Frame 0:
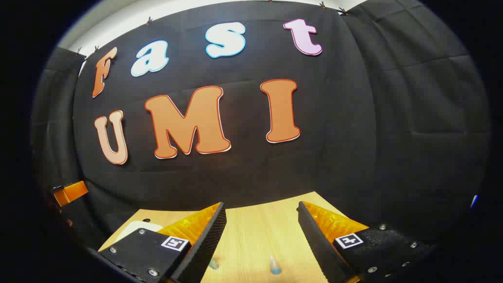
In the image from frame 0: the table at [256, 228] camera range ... 573 millimetres
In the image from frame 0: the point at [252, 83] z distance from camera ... 615 millimetres
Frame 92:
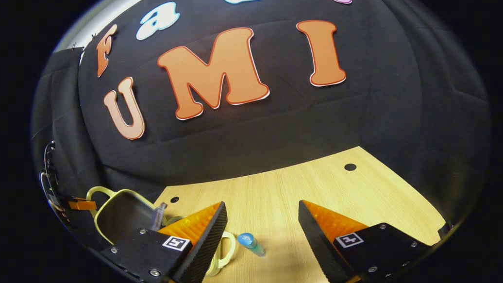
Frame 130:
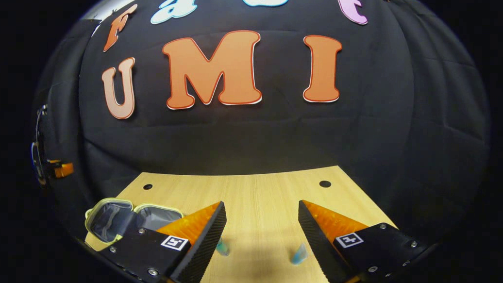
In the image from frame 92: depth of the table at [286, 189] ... 585 millimetres
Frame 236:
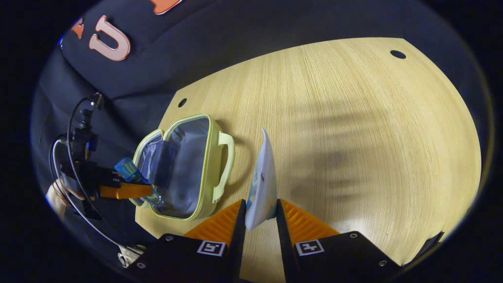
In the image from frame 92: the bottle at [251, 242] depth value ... 272 millimetres
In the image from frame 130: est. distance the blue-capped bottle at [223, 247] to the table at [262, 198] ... 271 millimetres
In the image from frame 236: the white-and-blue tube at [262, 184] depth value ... 119 millimetres
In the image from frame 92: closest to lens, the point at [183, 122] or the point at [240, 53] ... the point at [240, 53]
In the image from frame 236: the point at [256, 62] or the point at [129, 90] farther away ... the point at [129, 90]
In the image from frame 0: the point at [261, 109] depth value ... 647 millimetres
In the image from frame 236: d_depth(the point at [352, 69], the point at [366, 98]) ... 44 millimetres
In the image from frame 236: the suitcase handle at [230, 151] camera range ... 330 millimetres
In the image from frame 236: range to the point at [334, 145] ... 278 millimetres
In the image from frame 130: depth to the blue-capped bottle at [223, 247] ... 353 millimetres
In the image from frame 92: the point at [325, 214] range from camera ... 110 millimetres
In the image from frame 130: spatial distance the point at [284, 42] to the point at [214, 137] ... 497 millimetres
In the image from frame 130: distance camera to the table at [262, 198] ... 571 millimetres
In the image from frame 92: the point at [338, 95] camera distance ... 529 millimetres
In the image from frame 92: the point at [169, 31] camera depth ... 392 millimetres
